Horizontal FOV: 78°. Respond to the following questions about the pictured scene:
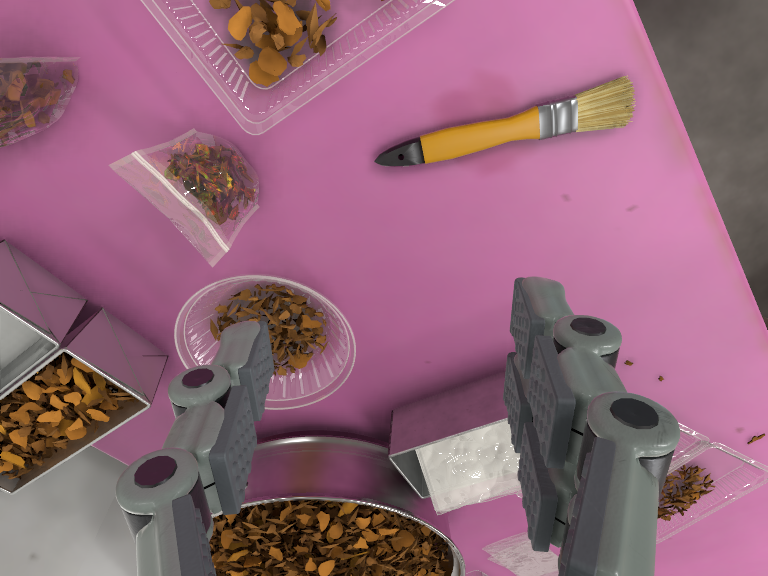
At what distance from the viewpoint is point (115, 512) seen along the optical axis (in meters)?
0.727

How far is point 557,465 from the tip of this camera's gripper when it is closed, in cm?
6.0

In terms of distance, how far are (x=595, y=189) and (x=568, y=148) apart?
48 millimetres

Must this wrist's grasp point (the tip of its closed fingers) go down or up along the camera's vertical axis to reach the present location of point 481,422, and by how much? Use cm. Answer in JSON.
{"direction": "down", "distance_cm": 12.0}

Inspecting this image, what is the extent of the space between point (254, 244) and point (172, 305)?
0.380 ft

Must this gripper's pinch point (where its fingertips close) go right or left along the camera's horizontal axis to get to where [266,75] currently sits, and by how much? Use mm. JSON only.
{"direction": "left", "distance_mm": 88}

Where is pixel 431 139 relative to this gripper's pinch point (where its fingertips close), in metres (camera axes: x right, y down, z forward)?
(0.036, -0.137, 0.231)

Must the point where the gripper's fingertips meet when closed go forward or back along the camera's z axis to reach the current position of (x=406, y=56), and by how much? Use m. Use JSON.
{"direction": "forward", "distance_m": 0.206}

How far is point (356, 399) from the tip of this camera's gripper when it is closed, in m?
0.433

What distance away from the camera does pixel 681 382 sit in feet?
1.818

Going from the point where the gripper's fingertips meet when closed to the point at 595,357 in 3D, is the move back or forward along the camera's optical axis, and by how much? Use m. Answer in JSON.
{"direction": "back", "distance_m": 0.041}

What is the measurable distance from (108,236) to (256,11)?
0.243m

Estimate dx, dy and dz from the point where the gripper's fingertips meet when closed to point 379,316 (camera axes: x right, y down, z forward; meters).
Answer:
(-0.006, 0.009, 0.346)

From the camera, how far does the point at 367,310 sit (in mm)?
486

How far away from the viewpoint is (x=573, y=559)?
6.2cm

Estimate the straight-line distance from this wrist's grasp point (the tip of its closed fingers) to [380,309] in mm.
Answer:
341

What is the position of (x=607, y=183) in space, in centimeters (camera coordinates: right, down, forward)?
(19.2, -9.0, 41.1)

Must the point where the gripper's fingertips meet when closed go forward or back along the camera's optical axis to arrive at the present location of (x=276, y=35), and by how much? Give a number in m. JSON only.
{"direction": "forward", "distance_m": 0.173}

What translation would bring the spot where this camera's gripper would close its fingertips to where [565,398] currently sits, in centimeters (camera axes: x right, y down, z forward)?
(3.3, 0.1, -5.4)

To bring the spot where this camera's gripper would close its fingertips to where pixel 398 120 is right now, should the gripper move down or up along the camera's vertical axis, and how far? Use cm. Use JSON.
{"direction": "up", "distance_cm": 15.3}
